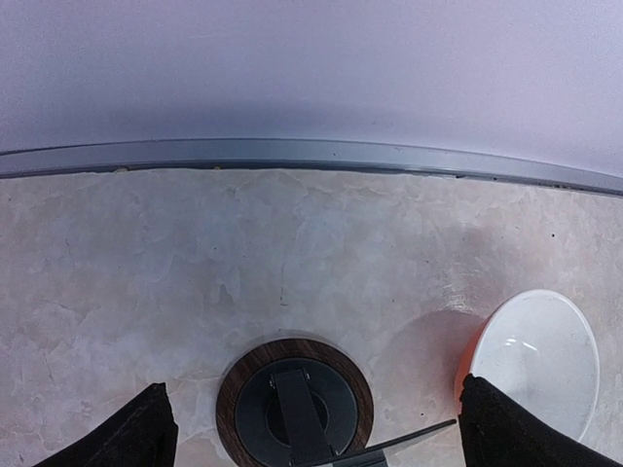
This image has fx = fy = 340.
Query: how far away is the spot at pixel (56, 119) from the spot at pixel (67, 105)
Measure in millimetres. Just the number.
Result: 23
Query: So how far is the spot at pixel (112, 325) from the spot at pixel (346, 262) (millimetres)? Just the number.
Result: 158
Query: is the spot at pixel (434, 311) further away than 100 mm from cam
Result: Yes
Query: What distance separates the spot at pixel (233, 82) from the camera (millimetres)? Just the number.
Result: 207
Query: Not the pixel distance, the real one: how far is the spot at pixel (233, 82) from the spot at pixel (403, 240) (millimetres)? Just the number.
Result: 159
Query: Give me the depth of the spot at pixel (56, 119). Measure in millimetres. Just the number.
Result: 209
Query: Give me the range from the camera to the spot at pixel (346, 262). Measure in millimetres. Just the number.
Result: 225
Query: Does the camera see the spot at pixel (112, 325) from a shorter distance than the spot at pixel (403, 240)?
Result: Yes
